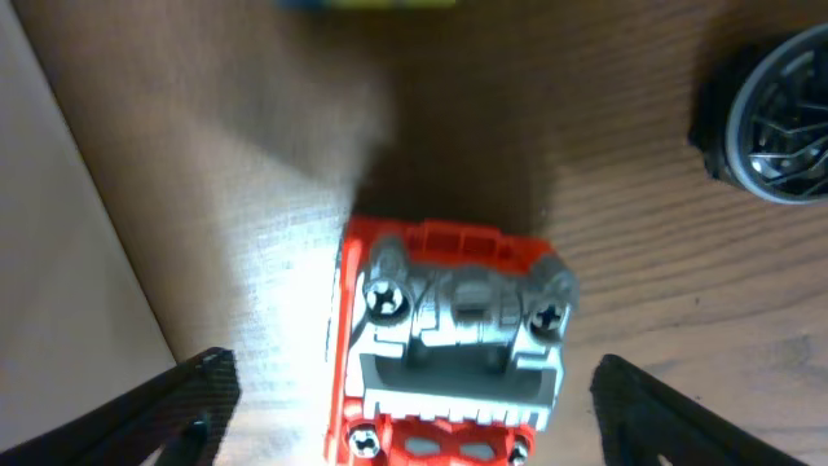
(1) I'm teleoperating. How do I nudge the gripper in its own frame to get to the grey screwed plate seen at (445, 322) in cm? Roughly is fine. Number only. Positive means left and down and forward.
Solution: -1, -1, 1
(2) Is the arm lined up on the dark spoked wheel seen at (776, 117), give or take 5 centimeters? (Y/N)
Solution: N.
(3) fingertips to the dark spoked wheel seen at (776, 117), forward component along the approach axis only in cm? Roughly is fine. Number only.
Solution: 5
